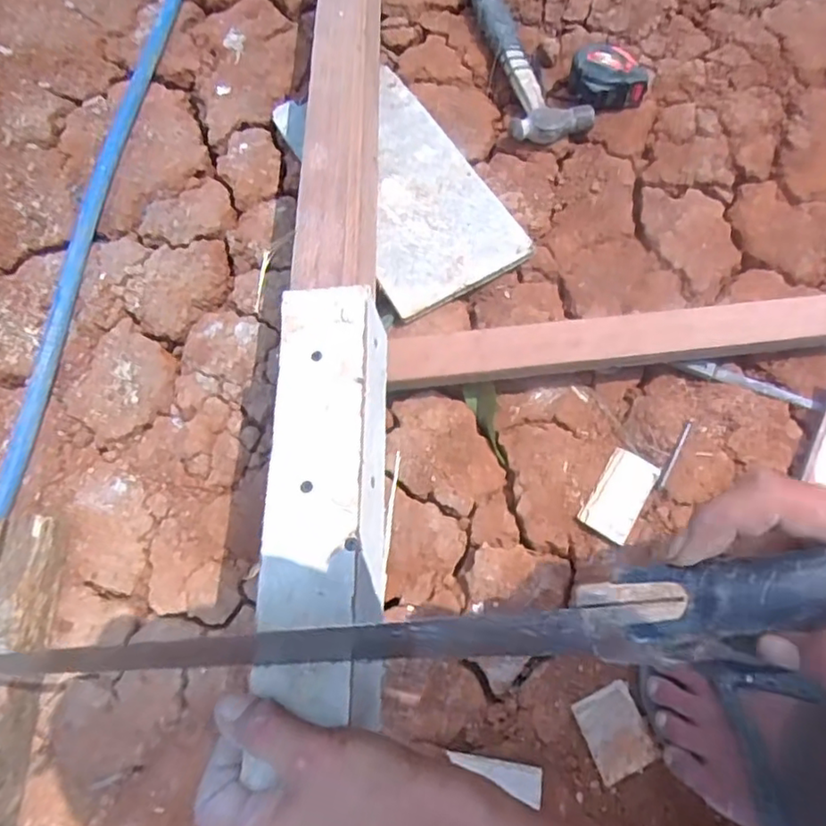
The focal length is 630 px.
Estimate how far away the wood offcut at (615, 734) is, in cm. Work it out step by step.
Opposite edges: (595, 691), (634, 774)
True size ~ 7.1 cm
Apparent size = sqrt((634 - 595)**2 + (774 - 691)**2) = 92 px
Depth = focal length * true size / apparent size = 630 * 7.1 / 92 = 48.6 cm
